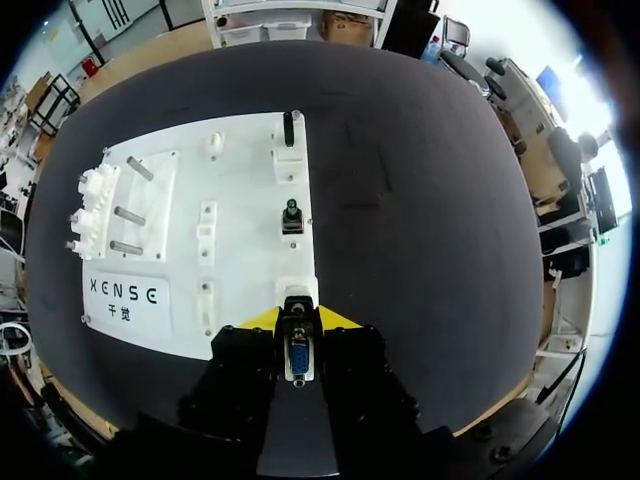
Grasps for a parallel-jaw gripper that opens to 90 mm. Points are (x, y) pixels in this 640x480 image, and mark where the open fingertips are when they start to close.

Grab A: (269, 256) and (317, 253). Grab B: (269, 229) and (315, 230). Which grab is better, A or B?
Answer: B

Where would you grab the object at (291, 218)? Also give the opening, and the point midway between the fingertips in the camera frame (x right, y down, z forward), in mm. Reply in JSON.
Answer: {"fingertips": [[269, 222], [315, 221]], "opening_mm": 38, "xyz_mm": [-14, -10, 177]}

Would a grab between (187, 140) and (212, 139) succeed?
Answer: No

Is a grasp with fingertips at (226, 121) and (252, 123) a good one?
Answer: No

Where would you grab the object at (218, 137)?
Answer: [[201, 146], [231, 146]]

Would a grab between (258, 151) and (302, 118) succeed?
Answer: Yes

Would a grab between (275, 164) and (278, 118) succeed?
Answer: Yes

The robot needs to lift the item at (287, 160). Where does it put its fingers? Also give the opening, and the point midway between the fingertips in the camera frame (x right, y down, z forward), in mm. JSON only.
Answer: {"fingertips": [[268, 141], [307, 139]], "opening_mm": 35, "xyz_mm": [-18, -83, 175]}

